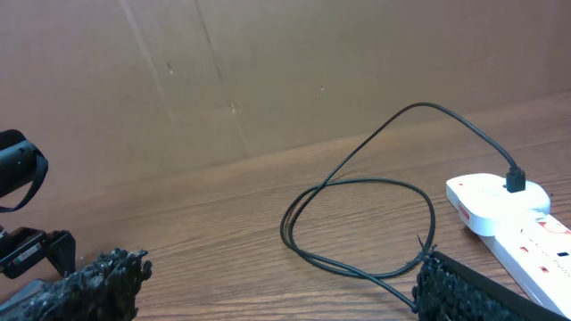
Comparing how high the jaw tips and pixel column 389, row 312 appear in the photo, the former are higher.
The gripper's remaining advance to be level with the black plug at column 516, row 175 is 6.4 inches.
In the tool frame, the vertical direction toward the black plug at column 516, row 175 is down.
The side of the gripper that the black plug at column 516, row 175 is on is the right.
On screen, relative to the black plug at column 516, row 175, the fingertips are lower.
